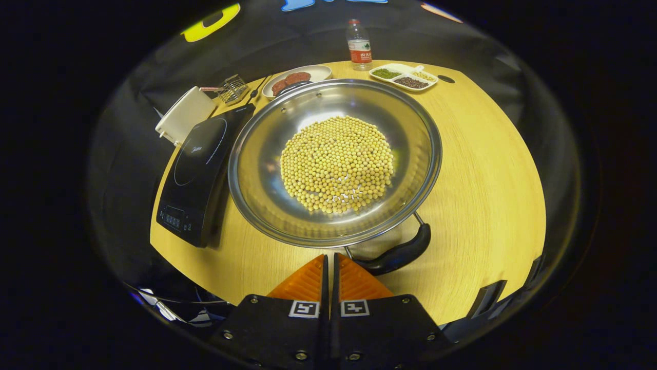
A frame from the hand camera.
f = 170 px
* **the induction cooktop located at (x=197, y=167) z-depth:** 24.4 cm
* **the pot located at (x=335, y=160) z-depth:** 22.3 cm
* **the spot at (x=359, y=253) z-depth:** 18.2 cm
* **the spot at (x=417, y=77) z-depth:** 28.3 cm
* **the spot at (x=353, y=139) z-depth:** 22.9 cm
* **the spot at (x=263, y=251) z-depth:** 21.0 cm
